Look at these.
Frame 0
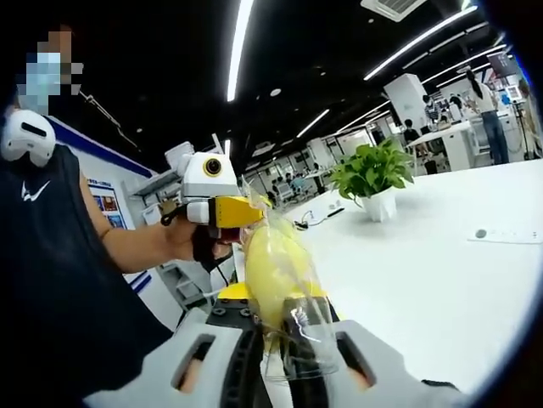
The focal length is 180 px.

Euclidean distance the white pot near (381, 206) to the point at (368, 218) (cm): 14
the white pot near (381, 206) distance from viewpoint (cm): 61
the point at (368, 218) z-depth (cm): 74
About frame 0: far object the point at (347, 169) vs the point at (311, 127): point at (311, 127)
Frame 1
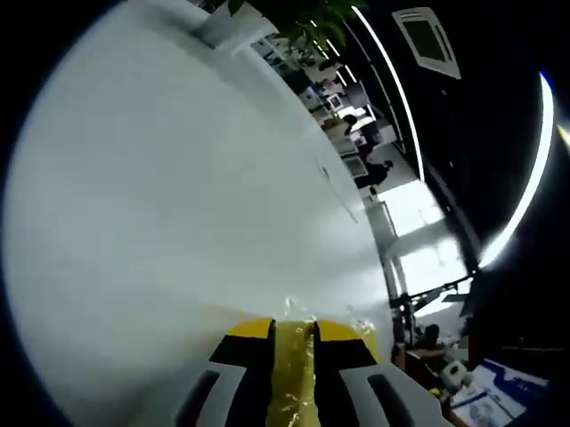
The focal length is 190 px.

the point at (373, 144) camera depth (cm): 332
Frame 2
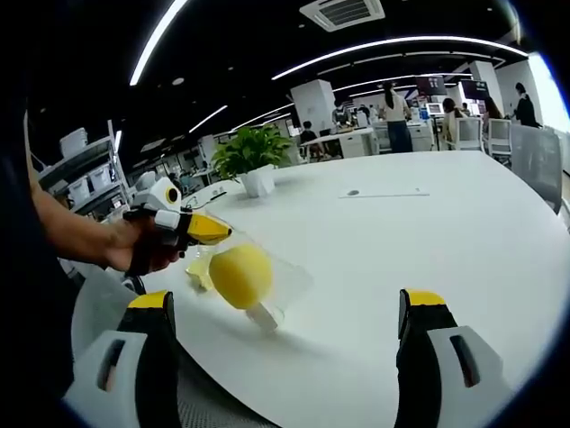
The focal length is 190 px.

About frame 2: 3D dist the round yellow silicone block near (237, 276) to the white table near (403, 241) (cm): 30
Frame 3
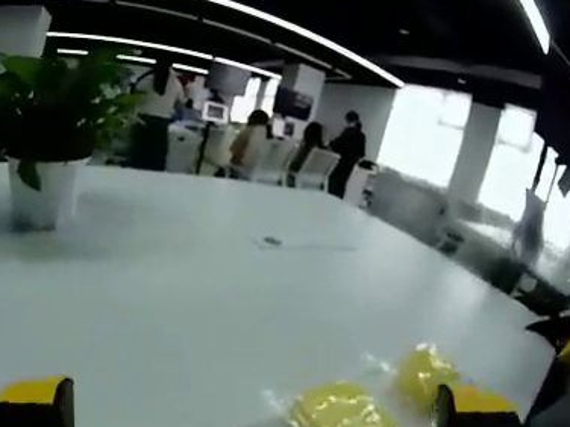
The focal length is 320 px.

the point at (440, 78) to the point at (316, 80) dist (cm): 262
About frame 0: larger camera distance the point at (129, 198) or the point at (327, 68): point at (327, 68)
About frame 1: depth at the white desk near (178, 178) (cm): 11
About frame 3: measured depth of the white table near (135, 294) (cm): 38
